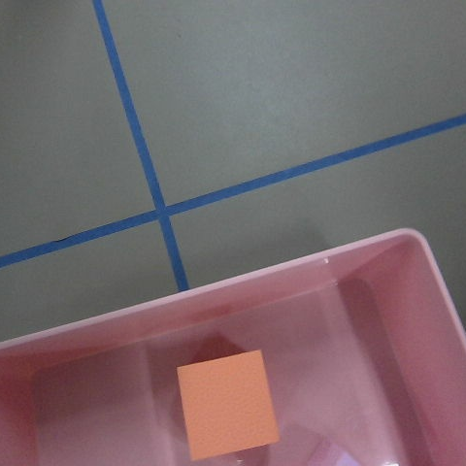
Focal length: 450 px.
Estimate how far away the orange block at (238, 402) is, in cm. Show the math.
True span: about 6.2 cm
Edges: (184, 414), (270, 395)
Span in pixels = sqrt((270 - 184)^2 + (414 - 395)^2) = 88 px
Distance from the camera = focal length * true span / span in pixels = 450 * 6.2 / 88 = 31.7 cm
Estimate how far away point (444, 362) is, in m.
0.311
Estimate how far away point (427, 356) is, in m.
0.329
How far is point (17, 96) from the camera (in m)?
0.467
